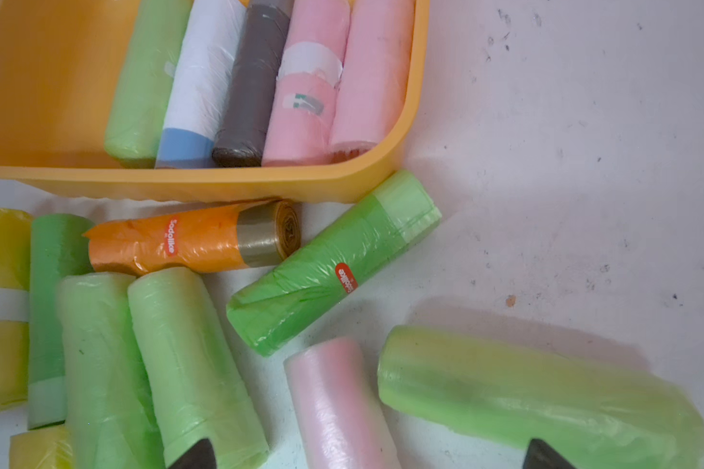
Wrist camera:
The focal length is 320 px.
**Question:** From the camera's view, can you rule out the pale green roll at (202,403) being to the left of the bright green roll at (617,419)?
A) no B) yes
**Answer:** A) no

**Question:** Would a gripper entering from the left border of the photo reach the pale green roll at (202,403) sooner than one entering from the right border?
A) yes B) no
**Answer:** A) yes

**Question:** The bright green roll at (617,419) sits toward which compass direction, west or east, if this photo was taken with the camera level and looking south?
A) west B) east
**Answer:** A) west

